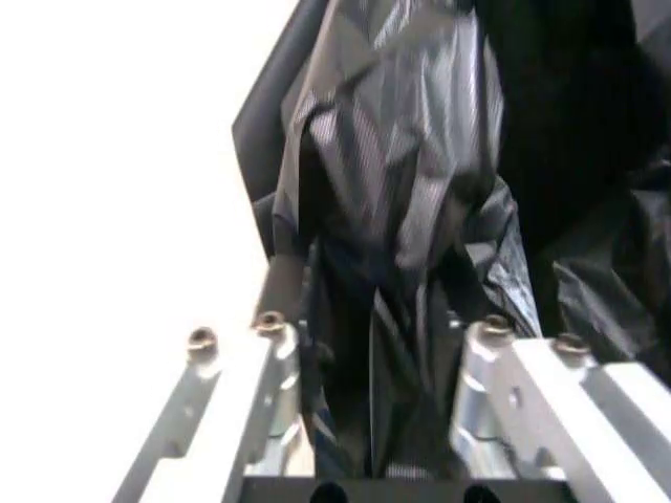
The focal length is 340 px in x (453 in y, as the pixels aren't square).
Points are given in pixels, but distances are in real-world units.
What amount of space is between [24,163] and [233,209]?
11.4 cm

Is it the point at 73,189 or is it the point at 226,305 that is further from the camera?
the point at 226,305

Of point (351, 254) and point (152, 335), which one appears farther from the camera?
point (152, 335)

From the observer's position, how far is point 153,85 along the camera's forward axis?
0.190m

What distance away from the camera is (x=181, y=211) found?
0.703 ft

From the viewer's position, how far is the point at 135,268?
0.220 meters

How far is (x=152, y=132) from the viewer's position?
0.197 m

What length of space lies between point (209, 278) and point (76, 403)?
120 millimetres

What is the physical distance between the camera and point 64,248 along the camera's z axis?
0.207 metres

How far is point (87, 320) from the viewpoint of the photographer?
224 millimetres

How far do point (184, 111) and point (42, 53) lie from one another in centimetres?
7.0

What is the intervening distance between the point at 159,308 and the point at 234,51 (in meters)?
0.135

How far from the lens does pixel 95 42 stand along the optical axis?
179mm

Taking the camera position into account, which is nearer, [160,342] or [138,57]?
[138,57]

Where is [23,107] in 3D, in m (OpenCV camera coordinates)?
(-0.166, -0.059, 0.181)

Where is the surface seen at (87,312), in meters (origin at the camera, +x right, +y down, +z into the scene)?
(-0.162, 0.029, 0.222)

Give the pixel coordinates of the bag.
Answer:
[397, 210]

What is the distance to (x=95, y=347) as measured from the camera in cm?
23.1
